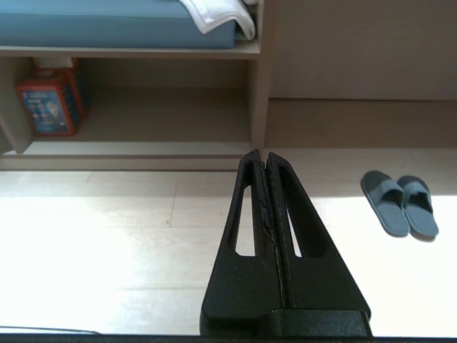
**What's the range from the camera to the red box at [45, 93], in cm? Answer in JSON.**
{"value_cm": 100.3}

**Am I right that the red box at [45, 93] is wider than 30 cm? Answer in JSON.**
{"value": false}

